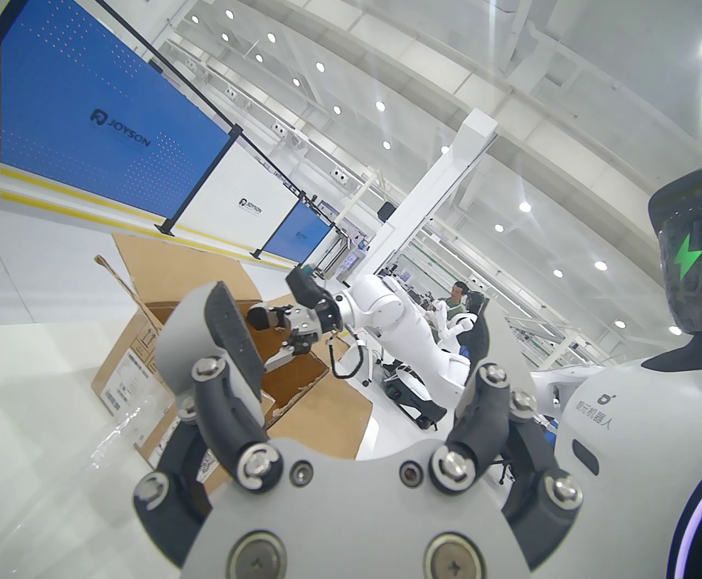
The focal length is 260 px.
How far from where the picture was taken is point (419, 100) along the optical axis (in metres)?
7.63

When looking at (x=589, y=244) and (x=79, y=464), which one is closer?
(x=79, y=464)

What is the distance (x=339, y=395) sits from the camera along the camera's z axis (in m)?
0.51

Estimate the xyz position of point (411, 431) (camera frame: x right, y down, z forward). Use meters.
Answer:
(0.549, 1.466, 2.660)

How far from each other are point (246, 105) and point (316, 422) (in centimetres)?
986.1

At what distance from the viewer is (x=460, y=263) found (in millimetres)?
8912

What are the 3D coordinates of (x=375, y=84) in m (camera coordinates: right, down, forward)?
(0.529, -6.271, 7.784)

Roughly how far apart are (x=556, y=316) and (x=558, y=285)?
39.02 inches

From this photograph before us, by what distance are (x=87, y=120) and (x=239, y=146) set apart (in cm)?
111.7

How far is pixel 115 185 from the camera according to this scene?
5.913 ft

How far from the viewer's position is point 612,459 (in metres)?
0.28

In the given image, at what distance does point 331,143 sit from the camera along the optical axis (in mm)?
8567

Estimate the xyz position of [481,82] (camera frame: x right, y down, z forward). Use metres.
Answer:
(3.243, -5.489, 6.624)

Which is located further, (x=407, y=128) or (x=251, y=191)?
(x=407, y=128)

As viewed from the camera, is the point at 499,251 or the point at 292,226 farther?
the point at 499,251

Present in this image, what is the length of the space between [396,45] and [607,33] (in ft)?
16.16

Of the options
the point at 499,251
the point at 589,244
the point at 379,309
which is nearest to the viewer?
the point at 379,309

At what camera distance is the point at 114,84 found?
141.0cm

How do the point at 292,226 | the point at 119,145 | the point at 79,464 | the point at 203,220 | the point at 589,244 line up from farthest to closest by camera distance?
the point at 589,244, the point at 292,226, the point at 203,220, the point at 119,145, the point at 79,464

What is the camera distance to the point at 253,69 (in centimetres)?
798.9

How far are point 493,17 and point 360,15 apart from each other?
11.981ft

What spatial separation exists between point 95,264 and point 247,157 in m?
1.65

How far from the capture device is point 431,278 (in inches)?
352.19
